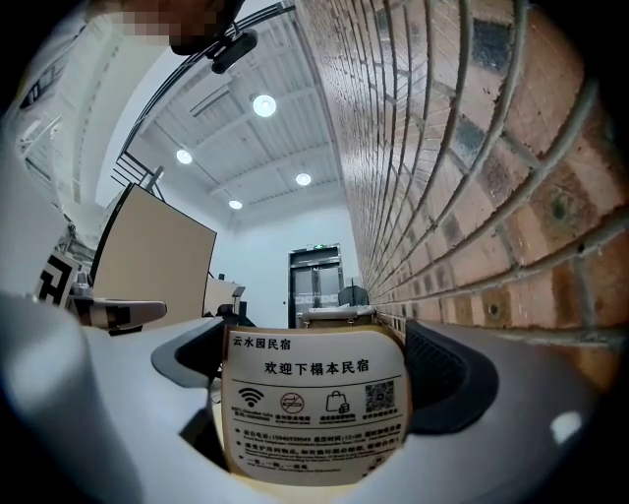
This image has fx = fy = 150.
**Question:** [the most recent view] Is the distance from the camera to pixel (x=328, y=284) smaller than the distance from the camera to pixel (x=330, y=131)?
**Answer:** No

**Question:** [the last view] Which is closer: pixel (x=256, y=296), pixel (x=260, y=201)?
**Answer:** The nearer one is pixel (x=256, y=296).

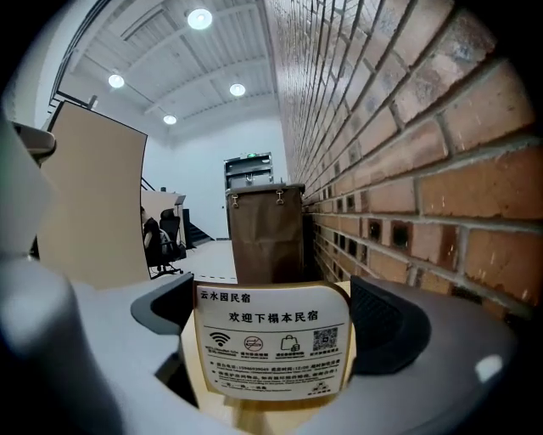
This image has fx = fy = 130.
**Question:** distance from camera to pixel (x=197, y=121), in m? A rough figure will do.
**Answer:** It's 4.5 metres away.

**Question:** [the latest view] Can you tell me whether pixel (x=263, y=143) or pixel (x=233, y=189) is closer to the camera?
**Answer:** Pretty sure it's pixel (x=233, y=189).

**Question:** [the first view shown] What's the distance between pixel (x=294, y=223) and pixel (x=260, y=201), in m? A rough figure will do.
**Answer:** Just about 2.2 metres.

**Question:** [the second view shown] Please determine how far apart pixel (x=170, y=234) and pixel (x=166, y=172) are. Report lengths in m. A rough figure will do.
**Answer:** They're about 4.4 metres apart.

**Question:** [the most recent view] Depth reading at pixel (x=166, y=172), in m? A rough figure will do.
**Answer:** About 4.3 metres.

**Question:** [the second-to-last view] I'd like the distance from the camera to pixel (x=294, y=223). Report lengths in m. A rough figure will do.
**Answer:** That's 5.6 metres.

